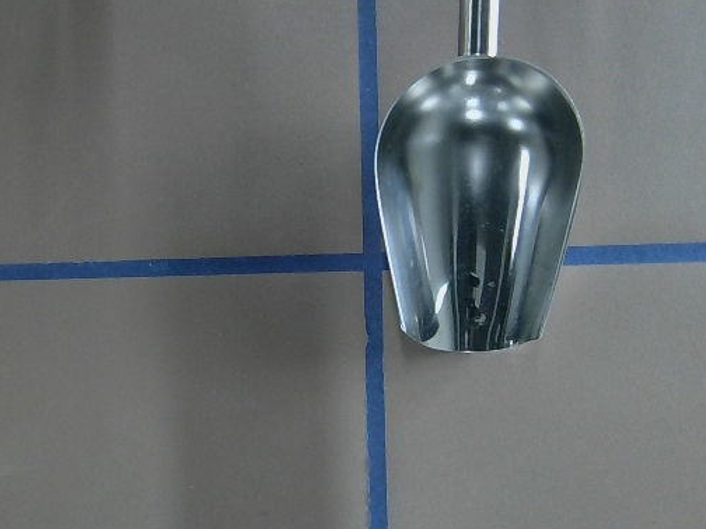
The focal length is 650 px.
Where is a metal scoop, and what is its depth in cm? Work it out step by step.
Position in the image: (479, 203)
Endpoints: (377, 141), (582, 141)
Apparent span = 582 - 377 = 205 px
Actual span ≈ 9.4 cm
Distance = focal length · actual span / apparent span = 650 · 9.4 / 205 = 29.8 cm
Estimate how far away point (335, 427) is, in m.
0.36
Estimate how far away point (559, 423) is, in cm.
34.1
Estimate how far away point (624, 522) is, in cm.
33.5
